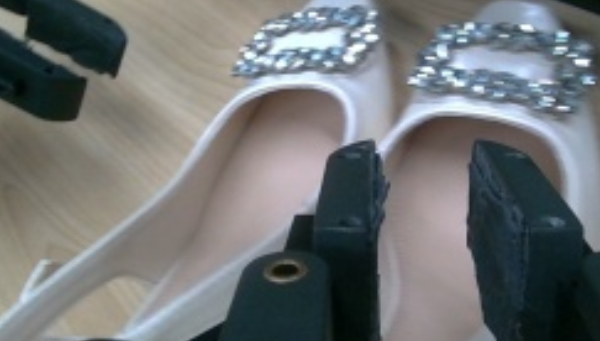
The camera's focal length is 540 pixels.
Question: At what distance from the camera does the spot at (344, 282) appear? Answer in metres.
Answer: 0.076 m

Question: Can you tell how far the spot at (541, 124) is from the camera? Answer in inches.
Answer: 6.0 in

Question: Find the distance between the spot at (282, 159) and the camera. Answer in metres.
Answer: 0.234 m

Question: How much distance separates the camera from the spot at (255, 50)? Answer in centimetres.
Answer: 21.9 cm

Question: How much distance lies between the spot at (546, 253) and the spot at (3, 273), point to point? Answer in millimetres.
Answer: 279 mm

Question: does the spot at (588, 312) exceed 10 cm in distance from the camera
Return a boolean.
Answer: false

